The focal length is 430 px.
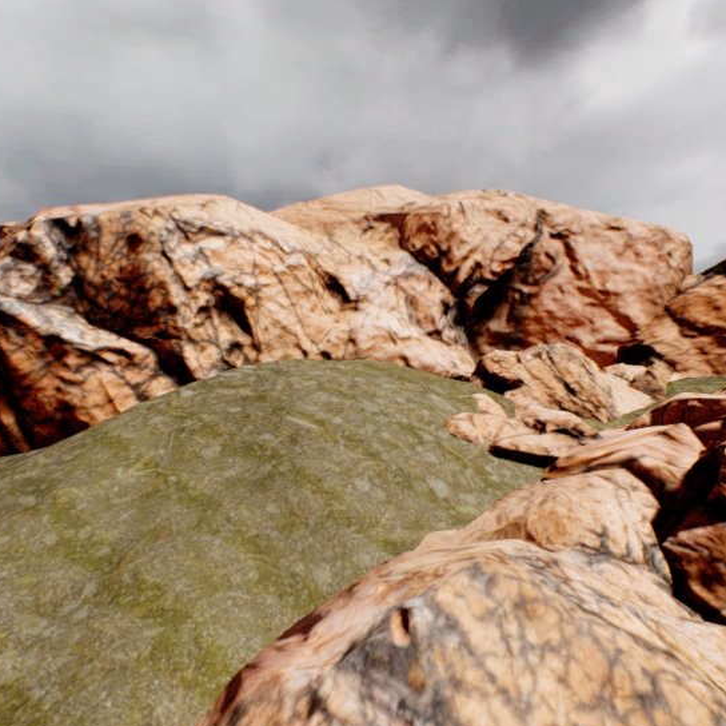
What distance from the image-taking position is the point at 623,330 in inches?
1477

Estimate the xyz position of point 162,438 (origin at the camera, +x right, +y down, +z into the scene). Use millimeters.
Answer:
(-8887, 3400, 19474)

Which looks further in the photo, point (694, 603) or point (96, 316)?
point (96, 316)

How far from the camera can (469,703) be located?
3538mm

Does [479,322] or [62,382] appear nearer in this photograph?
[62,382]

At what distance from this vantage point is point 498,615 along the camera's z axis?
4206mm

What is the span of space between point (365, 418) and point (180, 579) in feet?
34.5

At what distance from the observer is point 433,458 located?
18165 mm

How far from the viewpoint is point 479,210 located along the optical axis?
3988 cm

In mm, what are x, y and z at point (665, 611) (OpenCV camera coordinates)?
(6336, 5208, 8351)

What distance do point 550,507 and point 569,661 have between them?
28.6ft

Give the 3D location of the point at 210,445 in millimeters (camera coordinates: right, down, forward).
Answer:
(-6577, 3600, 18842)

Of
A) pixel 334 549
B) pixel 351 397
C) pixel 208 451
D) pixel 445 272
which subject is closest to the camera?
pixel 334 549

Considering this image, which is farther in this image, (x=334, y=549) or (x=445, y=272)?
(x=445, y=272)

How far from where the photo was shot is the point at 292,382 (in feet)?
77.9

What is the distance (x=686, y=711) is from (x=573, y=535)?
8295 mm

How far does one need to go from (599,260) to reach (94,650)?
43.4 m

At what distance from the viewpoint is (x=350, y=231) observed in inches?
1722

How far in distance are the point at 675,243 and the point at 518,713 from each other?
47.5 meters

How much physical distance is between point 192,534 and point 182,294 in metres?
16.5

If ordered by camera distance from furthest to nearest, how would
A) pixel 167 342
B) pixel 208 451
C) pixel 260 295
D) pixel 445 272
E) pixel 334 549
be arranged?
pixel 445 272, pixel 260 295, pixel 167 342, pixel 208 451, pixel 334 549

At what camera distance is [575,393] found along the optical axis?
87.0 feet

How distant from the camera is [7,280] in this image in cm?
2544
